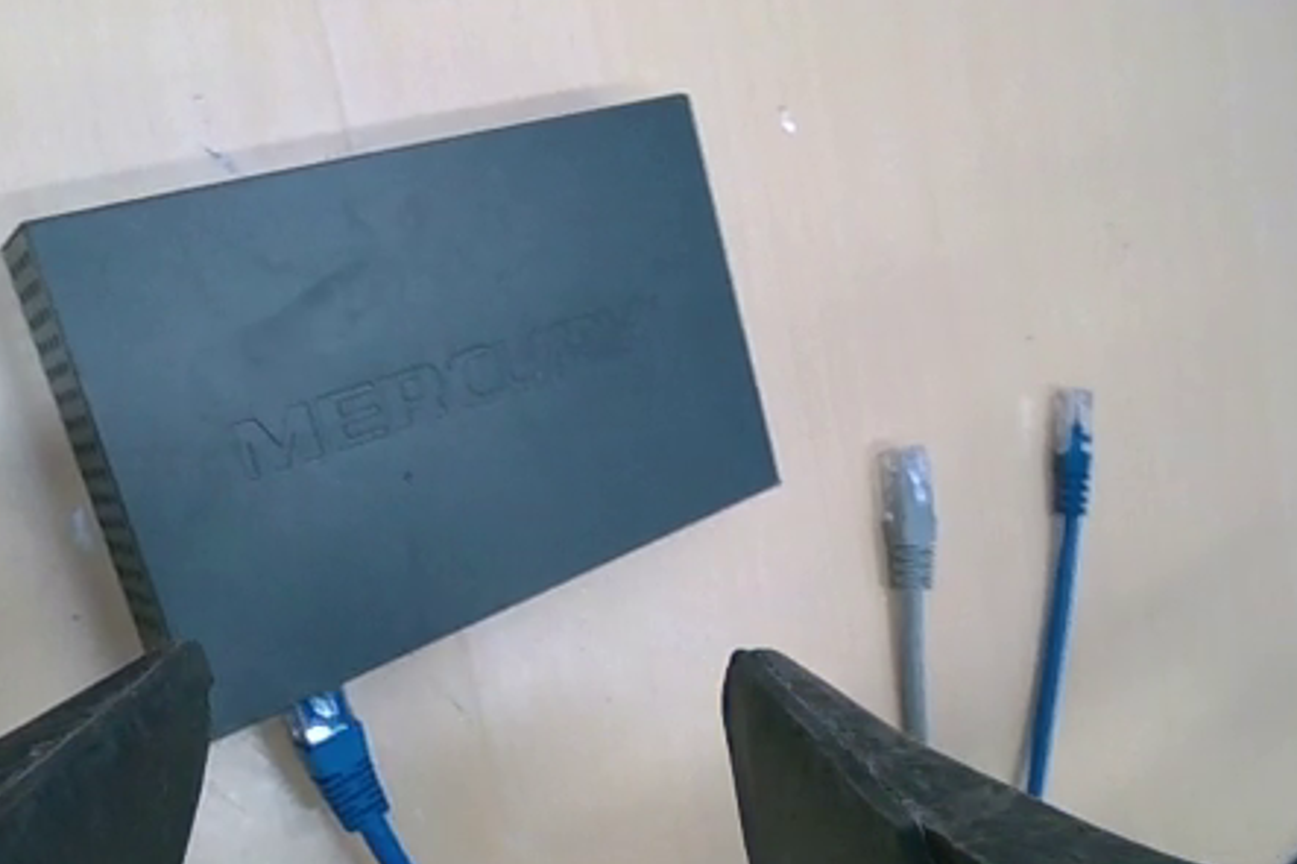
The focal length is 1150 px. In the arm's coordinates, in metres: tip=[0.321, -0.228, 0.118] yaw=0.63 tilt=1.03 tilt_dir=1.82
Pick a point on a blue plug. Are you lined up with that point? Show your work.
Blue plug: pixel (335, 751)
Going straight down, the gripper lands at: (257, 642)
Offset right in the picture ≈ 0.020 m
Offset up in the picture ≈ -0.023 m
Picture right, in the arm's axes = (cos(yaw), sin(yaw)) = (cos(0.63), sin(0.63)) = (0.808, 0.589)
Picture up, in the arm's axes = (-sin(yaw), cos(yaw)) = (-0.589, 0.808)
Move = offset right × picture right + offset up × picture up = 0.020 × (0.808, 0.589) + (-0.023) × (-0.589, 0.808) = (0.030, -0.007) m
New position = tip + move = (0.321, -0.228) + (0.030, -0.007) = (0.351, -0.235) m
Length of the move = √(0.030² + (-0.007)²) = 0.031 m
Lined up (within 0.02 m)? 0.031 ≥ 0.02, so no
